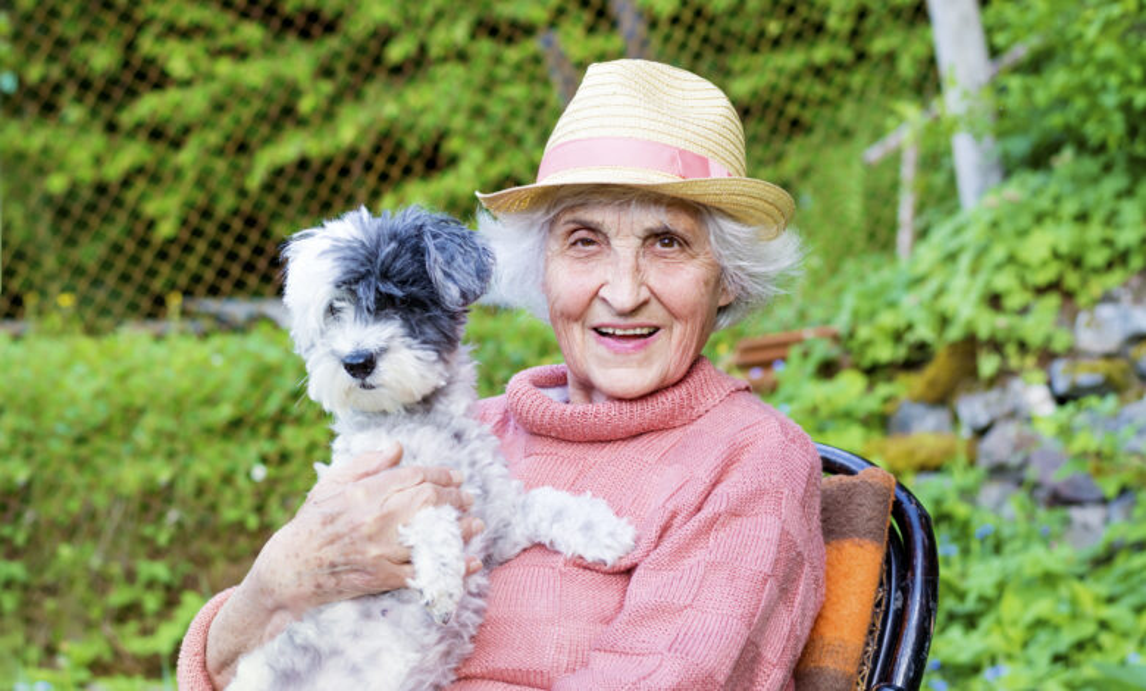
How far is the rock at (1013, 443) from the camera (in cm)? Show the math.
Opposite edges: (977, 444), (1041, 444)
True size ≈ 28.0 cm
Size in the image = 1041 - 977 = 64 px
Focal length ≈ 1060 px
Distance from the camera = focal length * true size / size in the image = 1060 * 28.0 / 64 = 463.8 cm
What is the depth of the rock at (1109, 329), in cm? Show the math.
Opposite edges: (1073, 329), (1144, 329)
True size ≈ 30.8 cm
Size in the image = 1144 - 1073 = 71 px
Distance from the camera = focal length * true size / size in the image = 1060 * 30.8 / 71 = 459.8 cm
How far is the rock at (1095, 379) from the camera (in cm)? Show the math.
Opposite edges: (1049, 384), (1132, 370)
True size ≈ 35.8 cm
Size in the image = sqrt((1132 - 1049)^2 + (384 - 370)^2) = 84 px
Distance from the camera = focal length * true size / size in the image = 1060 * 35.8 / 84 = 451.8 cm
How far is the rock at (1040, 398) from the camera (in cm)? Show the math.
Opposite edges: (1025, 400), (1056, 401)
True size ≈ 13.5 cm
Size in the image = sqrt((1056 - 1025)^2 + (401 - 400)^2) = 31 px
Distance from the camera = focal length * true size / size in the image = 1060 * 13.5 / 31 = 461.6 cm
